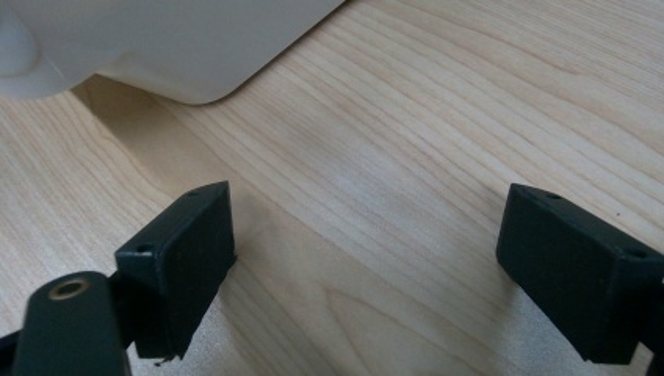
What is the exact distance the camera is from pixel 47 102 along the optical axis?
129 mm

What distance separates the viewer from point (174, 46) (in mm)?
96

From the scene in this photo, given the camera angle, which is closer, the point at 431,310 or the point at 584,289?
the point at 584,289

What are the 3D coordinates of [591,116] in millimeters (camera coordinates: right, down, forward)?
(96, -26, 125)

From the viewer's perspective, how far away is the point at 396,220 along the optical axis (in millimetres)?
106

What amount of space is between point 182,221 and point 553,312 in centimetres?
7.9

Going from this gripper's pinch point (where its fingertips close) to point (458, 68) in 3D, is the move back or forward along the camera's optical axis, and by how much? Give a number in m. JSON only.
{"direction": "forward", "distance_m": 0.024}

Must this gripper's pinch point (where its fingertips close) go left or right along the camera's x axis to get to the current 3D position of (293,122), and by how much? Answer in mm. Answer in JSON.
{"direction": "left", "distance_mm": 23}

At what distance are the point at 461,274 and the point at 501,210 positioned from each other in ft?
0.086

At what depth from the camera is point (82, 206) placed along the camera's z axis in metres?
0.109

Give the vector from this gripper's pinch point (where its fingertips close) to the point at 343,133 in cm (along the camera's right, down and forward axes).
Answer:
(-0.4, -2.6, 0.9)

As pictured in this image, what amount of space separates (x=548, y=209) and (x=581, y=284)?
0.053 feet

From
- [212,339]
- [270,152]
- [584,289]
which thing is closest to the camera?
[584,289]

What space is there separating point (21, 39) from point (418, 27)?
13.5 centimetres

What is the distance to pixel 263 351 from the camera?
88mm

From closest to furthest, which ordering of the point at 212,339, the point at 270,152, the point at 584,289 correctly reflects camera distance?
the point at 584,289 → the point at 212,339 → the point at 270,152

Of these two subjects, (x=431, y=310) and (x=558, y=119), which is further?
(x=558, y=119)

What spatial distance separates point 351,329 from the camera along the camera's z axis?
91 mm

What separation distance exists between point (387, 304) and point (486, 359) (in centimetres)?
2.8

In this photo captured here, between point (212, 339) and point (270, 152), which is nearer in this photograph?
point (212, 339)

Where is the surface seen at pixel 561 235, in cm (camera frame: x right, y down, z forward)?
(4.7, 1.0, 6.9)

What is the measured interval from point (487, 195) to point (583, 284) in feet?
0.159

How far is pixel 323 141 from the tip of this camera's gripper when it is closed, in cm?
2.7

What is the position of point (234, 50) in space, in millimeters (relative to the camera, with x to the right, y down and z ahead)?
(-33, -46, 114)

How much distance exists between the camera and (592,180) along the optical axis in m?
0.112

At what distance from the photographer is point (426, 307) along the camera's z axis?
9.4 centimetres

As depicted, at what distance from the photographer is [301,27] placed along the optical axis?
0.441 ft
